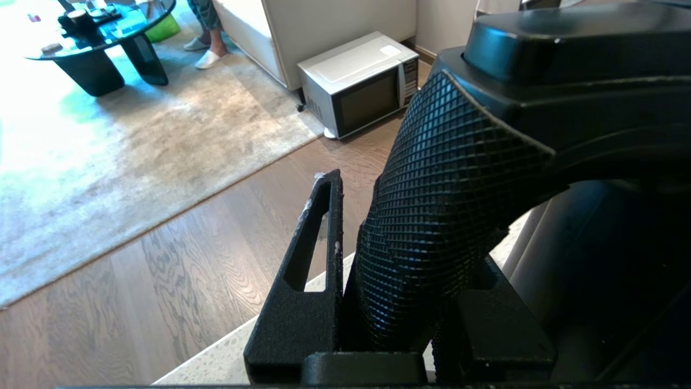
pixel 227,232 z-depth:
1.48 m
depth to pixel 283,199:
1.56 m
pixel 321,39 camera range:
1.80 m
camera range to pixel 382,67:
1.62 m
